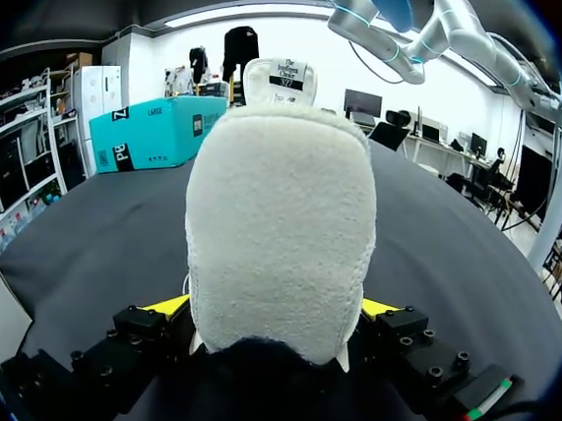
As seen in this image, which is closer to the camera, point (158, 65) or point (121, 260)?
point (121, 260)

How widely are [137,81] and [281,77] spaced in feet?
12.455

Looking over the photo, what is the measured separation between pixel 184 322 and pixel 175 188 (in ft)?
0.902

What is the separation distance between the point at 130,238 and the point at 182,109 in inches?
12.87

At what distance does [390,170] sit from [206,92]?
278.1cm

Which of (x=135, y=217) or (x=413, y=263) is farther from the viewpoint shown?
(x=135, y=217)

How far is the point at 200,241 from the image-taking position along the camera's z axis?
0.054 m

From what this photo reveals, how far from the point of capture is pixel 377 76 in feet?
8.256

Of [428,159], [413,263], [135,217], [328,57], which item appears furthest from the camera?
[428,159]

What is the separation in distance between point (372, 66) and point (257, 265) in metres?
3.655

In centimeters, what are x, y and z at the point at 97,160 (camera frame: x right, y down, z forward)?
(-48.6, -14.2, 38.3)

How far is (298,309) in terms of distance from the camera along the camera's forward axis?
5.3cm

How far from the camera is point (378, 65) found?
2.448m

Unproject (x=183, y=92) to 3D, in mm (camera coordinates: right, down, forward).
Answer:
(-1587, -1986, 2783)

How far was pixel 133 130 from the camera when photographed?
0.352 meters

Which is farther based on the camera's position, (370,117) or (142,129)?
(370,117)

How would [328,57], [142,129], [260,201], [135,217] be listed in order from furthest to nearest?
[328,57], [142,129], [135,217], [260,201]

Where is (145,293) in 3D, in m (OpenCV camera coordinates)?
(-0.105, 0.063, 0.126)

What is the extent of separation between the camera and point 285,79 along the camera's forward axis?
15.0cm

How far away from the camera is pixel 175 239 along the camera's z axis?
189 mm

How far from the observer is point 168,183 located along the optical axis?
32.1cm

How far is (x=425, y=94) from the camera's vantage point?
2.538m

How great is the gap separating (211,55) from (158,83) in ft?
3.514
